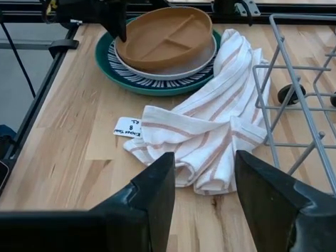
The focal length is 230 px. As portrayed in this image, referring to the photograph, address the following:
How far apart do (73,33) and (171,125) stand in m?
0.389

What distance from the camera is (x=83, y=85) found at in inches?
17.32

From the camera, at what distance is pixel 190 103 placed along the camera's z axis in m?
0.344

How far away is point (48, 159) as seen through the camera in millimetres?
343

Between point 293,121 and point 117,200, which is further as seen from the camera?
point 293,121

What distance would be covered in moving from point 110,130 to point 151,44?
196 millimetres

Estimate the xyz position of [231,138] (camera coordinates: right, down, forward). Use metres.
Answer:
(0.082, 0.016, 0.293)

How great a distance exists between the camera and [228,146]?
0.291m

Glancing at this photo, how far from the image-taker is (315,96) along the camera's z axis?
16.12 inches

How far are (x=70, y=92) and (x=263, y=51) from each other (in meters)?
0.406

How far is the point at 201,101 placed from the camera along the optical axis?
0.343 metres

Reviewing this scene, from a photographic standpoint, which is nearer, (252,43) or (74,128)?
(74,128)

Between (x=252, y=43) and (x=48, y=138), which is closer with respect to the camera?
(x=48, y=138)

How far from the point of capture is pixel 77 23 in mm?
581

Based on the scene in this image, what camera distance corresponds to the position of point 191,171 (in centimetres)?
26.6

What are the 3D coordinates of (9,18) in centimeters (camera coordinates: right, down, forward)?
(-39.7, -27.0, 60.1)

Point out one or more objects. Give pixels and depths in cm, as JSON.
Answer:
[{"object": "plate", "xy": [167, 87], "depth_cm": 38.1}, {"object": "paper tag", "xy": [127, 128], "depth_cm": 36.9}]

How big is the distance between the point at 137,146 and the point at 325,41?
51.1 centimetres
